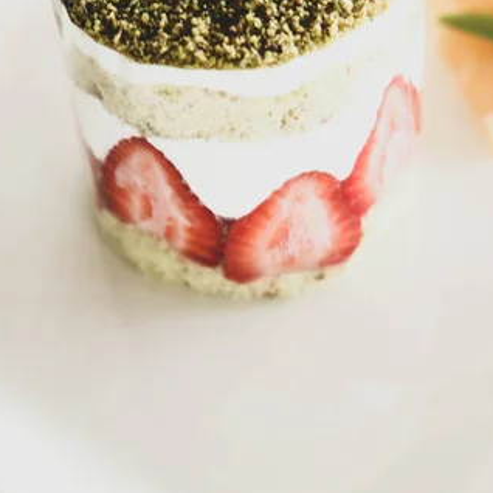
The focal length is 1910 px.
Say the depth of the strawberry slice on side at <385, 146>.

About 0.377 m

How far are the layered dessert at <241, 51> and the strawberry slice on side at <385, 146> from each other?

About 0.049 m

